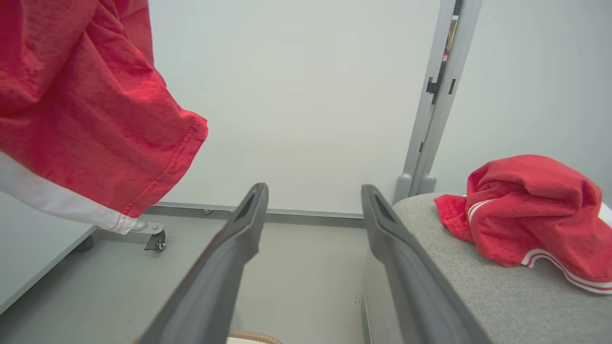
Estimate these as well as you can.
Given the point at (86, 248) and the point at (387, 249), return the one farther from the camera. The point at (86, 248)
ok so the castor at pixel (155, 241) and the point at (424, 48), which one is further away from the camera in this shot The castor at pixel (155, 241)
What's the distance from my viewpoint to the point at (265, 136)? 674 millimetres
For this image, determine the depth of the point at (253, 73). 590 millimetres
